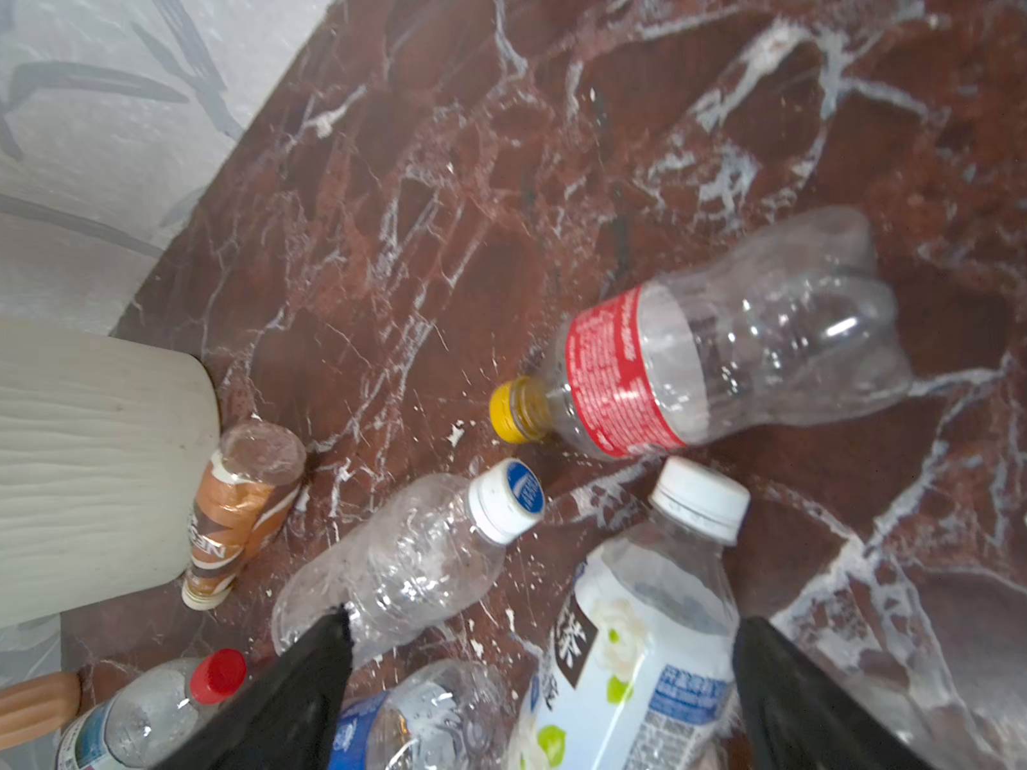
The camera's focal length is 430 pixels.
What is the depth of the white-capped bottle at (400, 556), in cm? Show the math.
Physical size ≈ 5.7 cm
Edges: (370, 518), (449, 617)
Size in the image = √((449 − 370)² + (617 − 518)²) = 127 px
Depth = focal length × physical size / size in the image = 430 × 5.7 / 127 = 19.3 cm
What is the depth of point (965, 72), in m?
0.158
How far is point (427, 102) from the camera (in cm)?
30.6
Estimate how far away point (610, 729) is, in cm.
13.6
